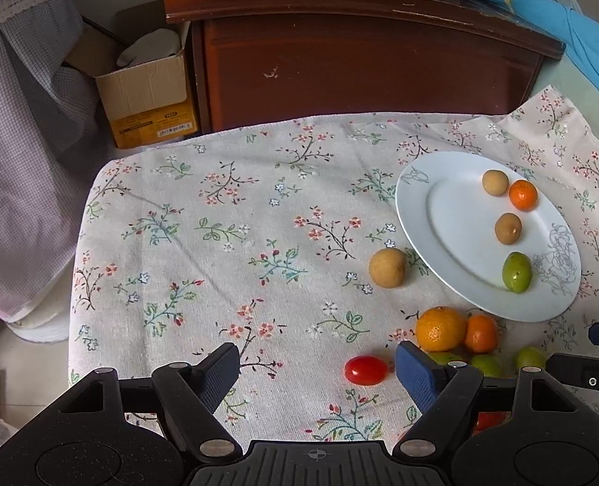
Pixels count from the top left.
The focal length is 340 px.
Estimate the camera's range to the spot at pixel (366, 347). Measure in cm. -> 21.7
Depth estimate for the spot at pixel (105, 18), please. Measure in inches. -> 19.4
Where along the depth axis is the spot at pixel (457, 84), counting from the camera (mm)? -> 366
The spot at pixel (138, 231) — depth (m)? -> 0.267
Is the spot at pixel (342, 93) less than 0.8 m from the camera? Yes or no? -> Yes.
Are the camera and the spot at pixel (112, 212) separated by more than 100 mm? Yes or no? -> Yes.
